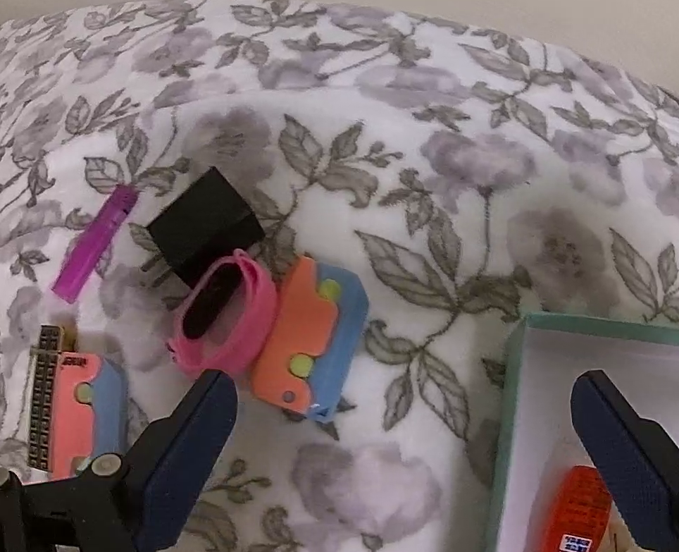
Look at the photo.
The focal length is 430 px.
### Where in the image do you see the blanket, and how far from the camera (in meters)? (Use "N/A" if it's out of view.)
(474, 166), 0.246 m

